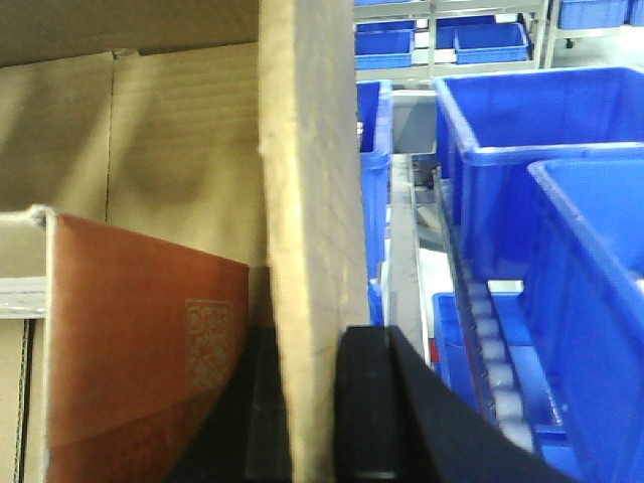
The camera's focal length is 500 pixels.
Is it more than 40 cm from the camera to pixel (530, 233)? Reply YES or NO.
YES
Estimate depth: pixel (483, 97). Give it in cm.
It's about 93.5 cm away.
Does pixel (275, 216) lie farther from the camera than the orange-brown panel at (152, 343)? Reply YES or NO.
NO
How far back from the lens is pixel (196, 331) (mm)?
149 mm or so.
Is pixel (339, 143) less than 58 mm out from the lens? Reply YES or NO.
NO
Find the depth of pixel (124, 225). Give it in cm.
29.9 cm or so.
